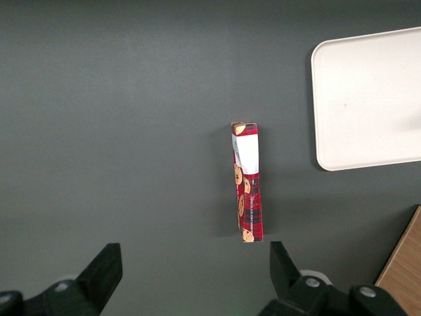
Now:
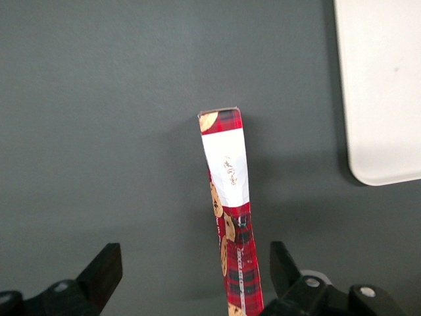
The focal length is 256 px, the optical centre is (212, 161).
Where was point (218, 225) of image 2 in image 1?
[237, 189]
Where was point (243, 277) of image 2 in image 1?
[253, 213]
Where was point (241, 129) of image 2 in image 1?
[256, 134]
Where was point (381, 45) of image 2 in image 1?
[337, 90]
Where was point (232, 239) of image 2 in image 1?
[248, 192]
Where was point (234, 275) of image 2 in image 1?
[248, 212]
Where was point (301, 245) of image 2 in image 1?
[286, 205]
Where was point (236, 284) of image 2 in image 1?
[248, 217]
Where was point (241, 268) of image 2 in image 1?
[252, 208]
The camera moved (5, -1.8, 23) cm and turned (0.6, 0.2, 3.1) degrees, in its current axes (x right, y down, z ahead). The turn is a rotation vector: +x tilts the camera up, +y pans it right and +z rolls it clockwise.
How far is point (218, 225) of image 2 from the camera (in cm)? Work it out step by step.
Match in image 1: (237, 189)
Lens distortion: small
Corrected for the turn = (237, 189) rotated by (-0.6, -0.2, -3.1) degrees = (238, 190)
Parallax in y = 190 - 225 = -35 px
Pixels from centre = 190 - 161 = 29 px
Depth = (focal length * move down - pixels from centre * move ahead) / parallax = (256 * (-1.8) - 29 * 23) / (-35) = (-460.8 - 667) / (-35) = -1127.8 / (-35) = 32.2 cm
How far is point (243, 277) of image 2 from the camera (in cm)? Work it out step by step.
Match in image 1: (253, 213)
Lens distortion: small
Corrected for the turn = (253, 213) rotated by (-0.6, -0.2, -3.1) degrees = (255, 213)
Parallax in y = 213 - 277 = -64 px
Pixels from centre = 213 - 161 = 52 px
Depth = (focal length * move down - pixels from centre * move ahead) / parallax = (256 * (-1.8) - 52 * 23) / (-64) = (-460.8 - 1196) / (-64) = -1656.8 / (-64) = 25.9 cm
